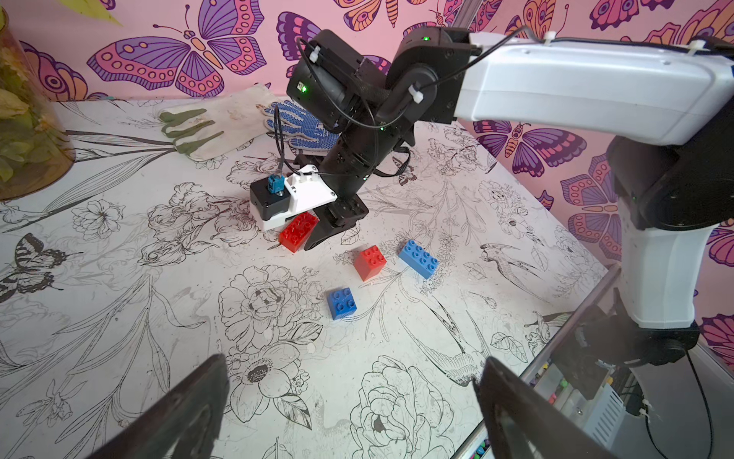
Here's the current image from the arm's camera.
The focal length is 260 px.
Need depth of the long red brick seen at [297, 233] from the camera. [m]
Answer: It's about 0.398 meters away.
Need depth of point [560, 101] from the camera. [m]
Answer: It's about 0.214 meters away.
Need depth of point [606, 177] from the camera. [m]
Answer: It's about 0.603 meters away.
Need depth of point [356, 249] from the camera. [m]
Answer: It's about 0.440 meters away.
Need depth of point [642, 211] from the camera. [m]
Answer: It's about 0.258 meters away.
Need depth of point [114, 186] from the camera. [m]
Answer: It's about 0.379 meters away.
